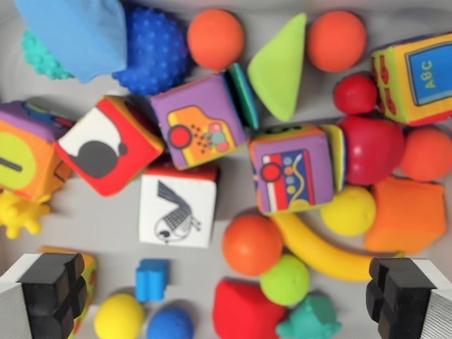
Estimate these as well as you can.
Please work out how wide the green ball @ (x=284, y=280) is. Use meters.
0.060 m
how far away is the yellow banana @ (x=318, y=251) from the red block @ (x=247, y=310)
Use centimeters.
11.4 cm
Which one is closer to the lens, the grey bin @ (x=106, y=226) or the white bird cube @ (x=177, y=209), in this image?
the white bird cube
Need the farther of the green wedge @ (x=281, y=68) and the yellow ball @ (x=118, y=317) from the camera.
the yellow ball
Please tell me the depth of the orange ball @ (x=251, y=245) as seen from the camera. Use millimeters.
406 mm
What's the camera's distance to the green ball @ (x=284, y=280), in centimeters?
42.7 cm
